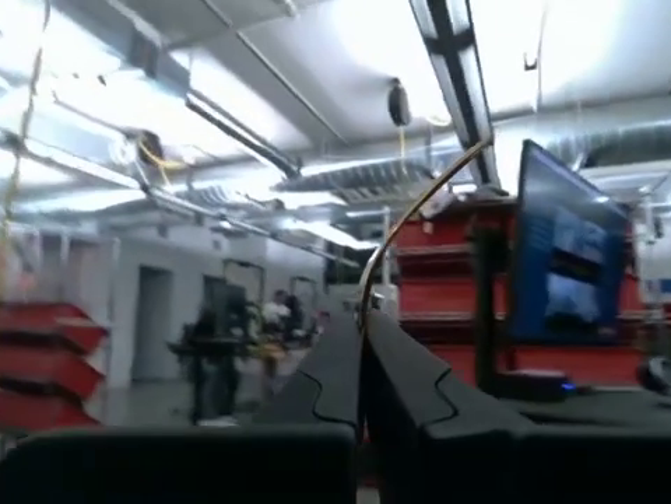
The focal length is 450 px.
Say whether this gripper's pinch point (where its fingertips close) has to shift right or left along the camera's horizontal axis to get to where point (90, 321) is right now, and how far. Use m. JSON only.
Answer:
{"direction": "left", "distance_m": 1.749}

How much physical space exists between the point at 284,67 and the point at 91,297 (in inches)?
88.37

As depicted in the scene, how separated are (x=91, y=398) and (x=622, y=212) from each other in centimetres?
336.0

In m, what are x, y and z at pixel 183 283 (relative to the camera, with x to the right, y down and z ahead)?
(-1.501, 0.312, 4.425)

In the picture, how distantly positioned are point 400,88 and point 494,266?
112.64 inches

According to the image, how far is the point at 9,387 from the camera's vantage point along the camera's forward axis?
2874 millimetres

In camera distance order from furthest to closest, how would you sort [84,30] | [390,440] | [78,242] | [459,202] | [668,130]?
[668,130]
[78,242]
[84,30]
[459,202]
[390,440]

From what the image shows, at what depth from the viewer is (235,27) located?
308.5cm

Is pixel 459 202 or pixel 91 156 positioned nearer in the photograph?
pixel 459 202

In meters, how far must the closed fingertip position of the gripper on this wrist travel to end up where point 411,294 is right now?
2.46

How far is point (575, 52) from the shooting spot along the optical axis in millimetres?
3327

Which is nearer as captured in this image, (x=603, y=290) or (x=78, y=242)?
(x=603, y=290)

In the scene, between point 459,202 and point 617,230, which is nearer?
point 617,230

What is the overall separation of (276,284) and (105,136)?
6.962ft

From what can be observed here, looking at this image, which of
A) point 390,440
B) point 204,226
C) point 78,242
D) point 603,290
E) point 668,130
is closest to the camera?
point 390,440

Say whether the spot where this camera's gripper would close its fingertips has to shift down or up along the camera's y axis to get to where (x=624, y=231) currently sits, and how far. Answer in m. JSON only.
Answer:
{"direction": "up", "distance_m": 0.082}

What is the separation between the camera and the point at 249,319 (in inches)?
161.65

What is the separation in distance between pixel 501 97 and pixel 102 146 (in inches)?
136.26

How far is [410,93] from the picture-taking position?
3743 mm

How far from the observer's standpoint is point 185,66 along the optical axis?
11.068ft

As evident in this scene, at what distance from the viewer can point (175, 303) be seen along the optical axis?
4346 mm

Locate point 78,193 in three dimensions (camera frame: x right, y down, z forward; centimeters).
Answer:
(-239.4, -54.0, 413.3)

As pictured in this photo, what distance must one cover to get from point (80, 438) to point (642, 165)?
5215mm

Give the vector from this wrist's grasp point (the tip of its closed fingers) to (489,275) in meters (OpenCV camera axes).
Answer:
(0.373, 0.037, 1.019)

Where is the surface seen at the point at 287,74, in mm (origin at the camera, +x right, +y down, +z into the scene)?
(-386, -1401, 3590)

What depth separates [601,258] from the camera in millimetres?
1281

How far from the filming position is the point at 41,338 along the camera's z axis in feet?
9.70
